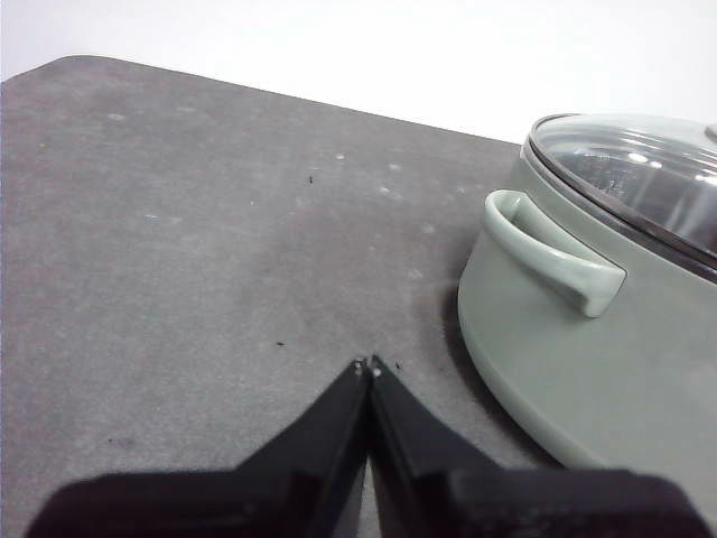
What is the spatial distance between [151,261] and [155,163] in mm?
156

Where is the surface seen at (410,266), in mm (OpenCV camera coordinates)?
(35, -3, 408)

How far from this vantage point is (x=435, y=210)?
509mm

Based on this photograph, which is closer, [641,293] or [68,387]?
[641,293]

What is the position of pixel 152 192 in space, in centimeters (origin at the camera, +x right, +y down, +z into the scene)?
(-17.4, -6.3, 41.5)

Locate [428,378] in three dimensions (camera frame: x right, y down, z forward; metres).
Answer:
(0.037, 0.065, 0.305)

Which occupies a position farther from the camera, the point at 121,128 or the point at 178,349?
the point at 121,128

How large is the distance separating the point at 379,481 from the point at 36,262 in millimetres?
296

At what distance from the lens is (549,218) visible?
24.1cm

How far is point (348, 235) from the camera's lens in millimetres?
426

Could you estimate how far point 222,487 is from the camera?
0.055 metres

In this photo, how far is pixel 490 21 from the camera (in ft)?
2.278

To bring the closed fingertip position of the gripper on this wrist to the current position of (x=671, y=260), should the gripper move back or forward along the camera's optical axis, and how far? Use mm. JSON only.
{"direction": "forward", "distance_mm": 64}

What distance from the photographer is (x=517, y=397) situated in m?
0.260

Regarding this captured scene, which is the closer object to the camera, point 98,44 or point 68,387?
point 68,387

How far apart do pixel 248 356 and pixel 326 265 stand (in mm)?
114

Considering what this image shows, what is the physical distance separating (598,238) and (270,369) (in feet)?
0.590

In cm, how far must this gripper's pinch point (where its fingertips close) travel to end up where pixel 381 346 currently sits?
18.8

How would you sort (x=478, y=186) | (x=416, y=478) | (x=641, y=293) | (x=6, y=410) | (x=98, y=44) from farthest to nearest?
(x=98, y=44) → (x=478, y=186) → (x=6, y=410) → (x=641, y=293) → (x=416, y=478)

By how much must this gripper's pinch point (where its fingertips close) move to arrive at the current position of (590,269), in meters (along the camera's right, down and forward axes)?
(0.091, -0.027, 0.074)

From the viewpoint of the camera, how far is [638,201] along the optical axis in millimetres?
336

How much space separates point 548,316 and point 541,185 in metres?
0.064

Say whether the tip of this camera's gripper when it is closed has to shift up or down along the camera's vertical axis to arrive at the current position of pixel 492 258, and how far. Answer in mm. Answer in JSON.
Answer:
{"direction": "up", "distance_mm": 33}

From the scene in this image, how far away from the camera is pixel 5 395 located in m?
0.234

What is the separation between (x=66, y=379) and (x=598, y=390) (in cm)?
25.0

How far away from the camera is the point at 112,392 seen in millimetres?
248

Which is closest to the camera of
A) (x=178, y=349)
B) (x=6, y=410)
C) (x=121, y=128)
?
(x=6, y=410)
